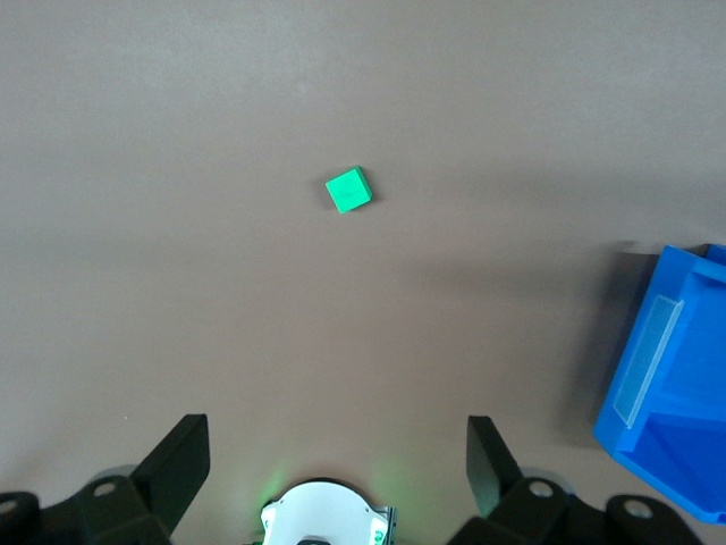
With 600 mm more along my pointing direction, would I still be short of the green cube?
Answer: no
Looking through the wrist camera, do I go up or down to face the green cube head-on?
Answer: up
